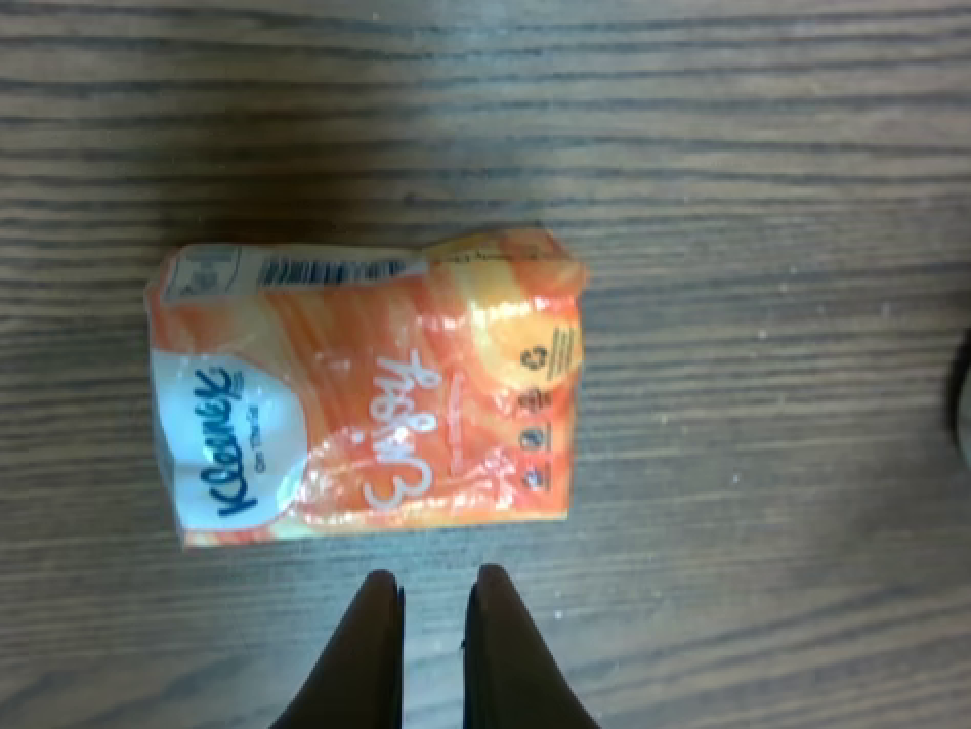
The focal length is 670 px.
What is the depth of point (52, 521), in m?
0.150
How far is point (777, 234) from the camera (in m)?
0.138
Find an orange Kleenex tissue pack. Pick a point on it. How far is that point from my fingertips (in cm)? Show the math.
Where the fingertips would meet: at (417, 606), depth ~ 9.5 cm
Orange Kleenex tissue pack: at (367, 390), depth ~ 10.9 cm
Ahead = object depth - fingertip depth = 10.9 - 9.5 = 1.4 cm
Right of the fingertips ~ -0.8 cm
Down from the fingertips ~ -3.1 cm
Straight-line distance = sqrt(ahead**2 + right**2 + down**2) = sqrt(1.4**2 + (-0.8)**2 + (-3.1)**2) = 3.5 cm
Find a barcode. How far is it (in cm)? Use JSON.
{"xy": [330, 267], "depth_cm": 11.2}
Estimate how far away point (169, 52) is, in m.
0.116
